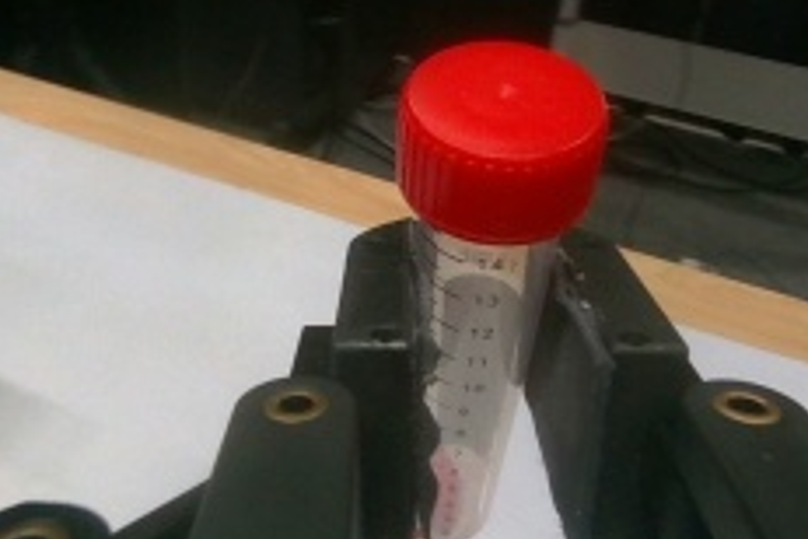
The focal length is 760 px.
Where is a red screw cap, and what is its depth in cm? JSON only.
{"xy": [501, 113], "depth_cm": 6.2}
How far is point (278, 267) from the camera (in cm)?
46.1
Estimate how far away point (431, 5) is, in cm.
226.4
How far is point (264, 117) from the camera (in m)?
1.75
